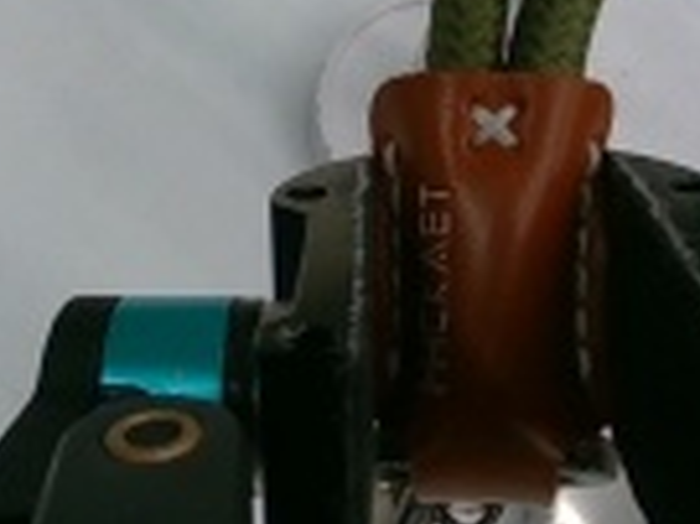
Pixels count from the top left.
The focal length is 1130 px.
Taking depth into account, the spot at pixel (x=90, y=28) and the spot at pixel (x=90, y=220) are 0.048 m apart.
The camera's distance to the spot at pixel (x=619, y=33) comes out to 0.283 m.
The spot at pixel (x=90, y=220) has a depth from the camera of 0.257 m.
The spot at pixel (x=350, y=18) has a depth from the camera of 0.276 m.
